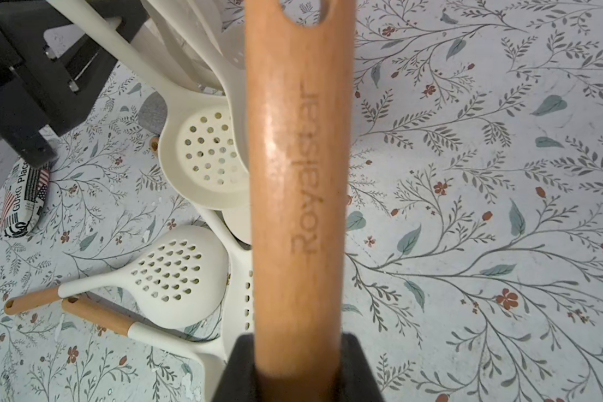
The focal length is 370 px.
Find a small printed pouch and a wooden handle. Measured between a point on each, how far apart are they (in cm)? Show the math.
Small printed pouch: pixel (27, 191), depth: about 57.6 cm
Wooden handle: pixel (298, 112), depth: about 6.3 cm
Gap across the image: about 43.0 cm
Depth gap = 57.6 - 6.3 = 51.3 cm
Straight-line distance = sqrt(gap across the image^2 + depth gap^2) = sqrt(43.0^2 + 51.3^2) = 66.9 cm
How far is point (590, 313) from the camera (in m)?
0.289
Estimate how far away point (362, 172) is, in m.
0.415
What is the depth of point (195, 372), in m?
0.387
